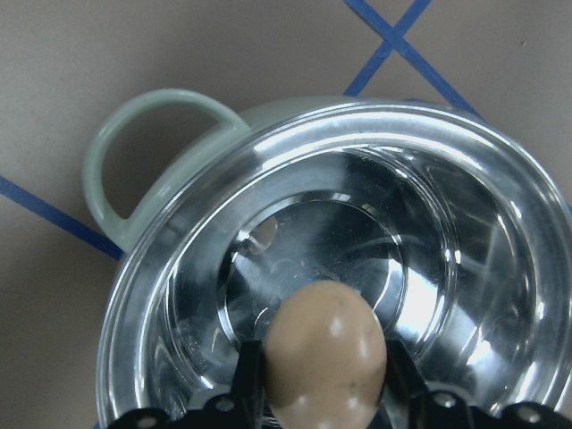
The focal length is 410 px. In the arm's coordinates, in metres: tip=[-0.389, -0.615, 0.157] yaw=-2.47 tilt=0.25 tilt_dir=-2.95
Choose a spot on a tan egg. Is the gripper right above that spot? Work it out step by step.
Tan egg: at (326, 353)
Going straight down, the gripper lands at: (320, 364)
Offset right in the image ≈ -0.006 m
Offset up in the image ≈ 0.019 m
Image right, in the arm's axes = (cos(yaw), sin(yaw)) = (cos(-2.47), sin(-2.47)) = (-0.783, -0.622)
Image up, in the arm's axes = (-sin(yaw), cos(yaw)) = (0.622, -0.783)
Move = offset right * image right + offset up * image up = -0.006 * (-0.783, -0.622) + 0.019 * (0.622, -0.783) = (0.017, -0.011) m
Target = tip + move = (-0.389, -0.615) + (0.017, -0.011) = (-0.372, -0.626) m
Length of the move = sqrt(0.017^2 + (-0.011)^2) = 0.02025 m
Lined up (within 0.02 m)? 0.02025 >= 0.02, so no
